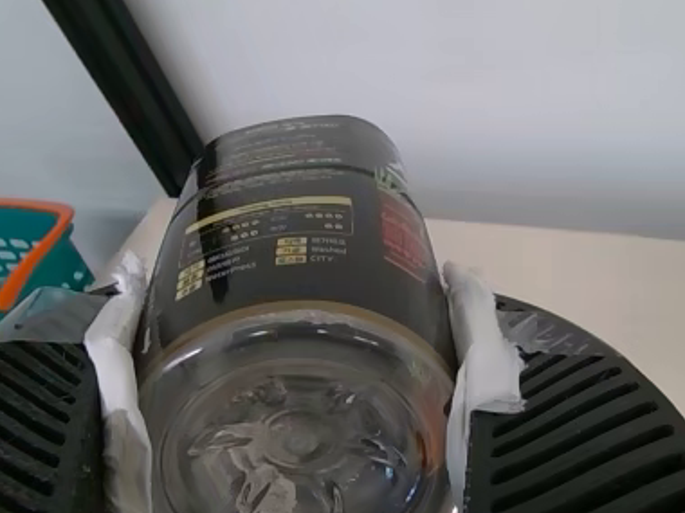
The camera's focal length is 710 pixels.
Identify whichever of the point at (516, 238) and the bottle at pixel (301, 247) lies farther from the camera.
the point at (516, 238)
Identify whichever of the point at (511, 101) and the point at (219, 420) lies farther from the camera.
the point at (511, 101)
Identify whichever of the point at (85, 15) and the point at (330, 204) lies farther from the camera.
the point at (85, 15)
